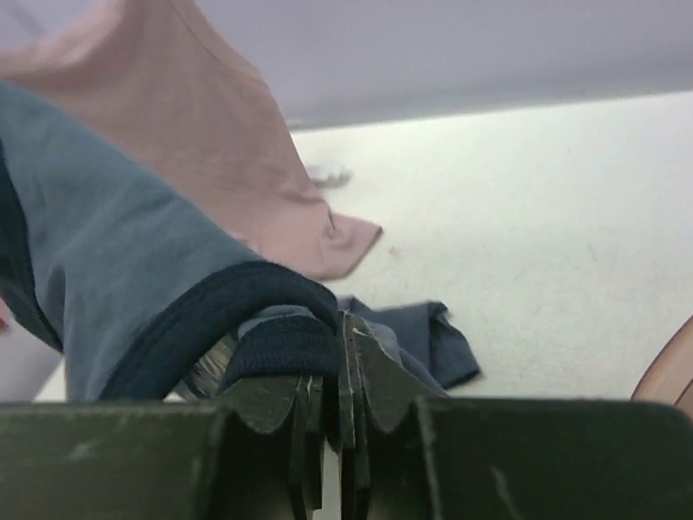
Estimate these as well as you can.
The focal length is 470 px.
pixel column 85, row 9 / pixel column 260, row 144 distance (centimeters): 40.7
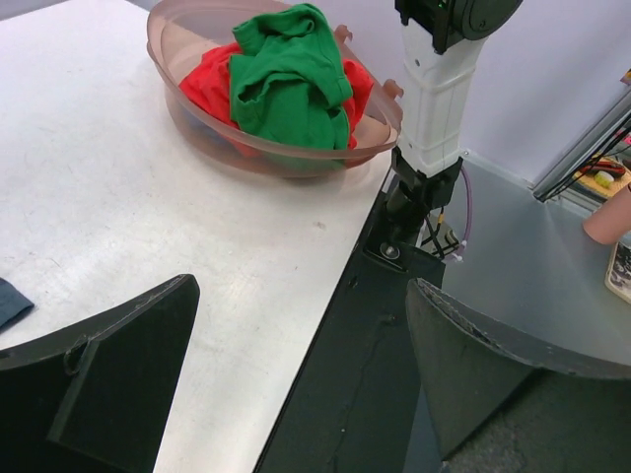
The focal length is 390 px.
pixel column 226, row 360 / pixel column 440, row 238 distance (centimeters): 37.6
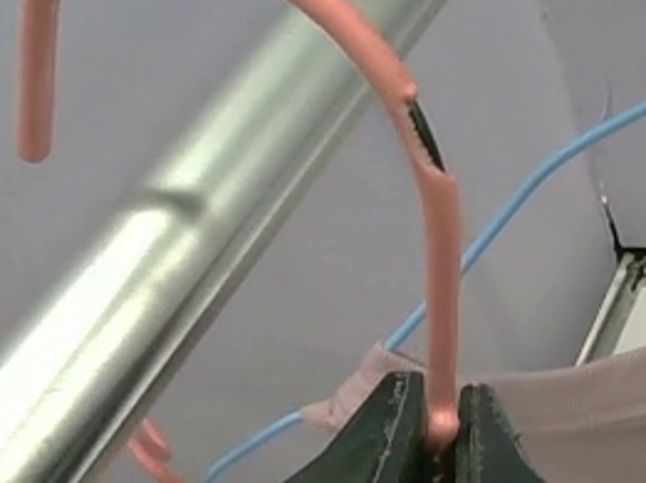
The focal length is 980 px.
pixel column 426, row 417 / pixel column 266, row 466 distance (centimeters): 37.4
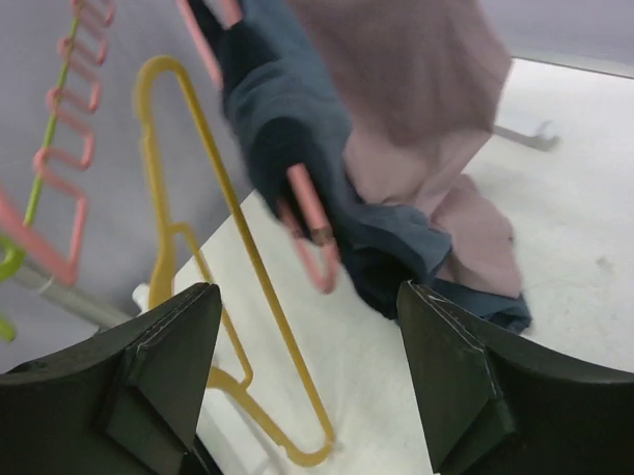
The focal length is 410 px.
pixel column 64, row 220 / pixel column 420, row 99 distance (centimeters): 48.1
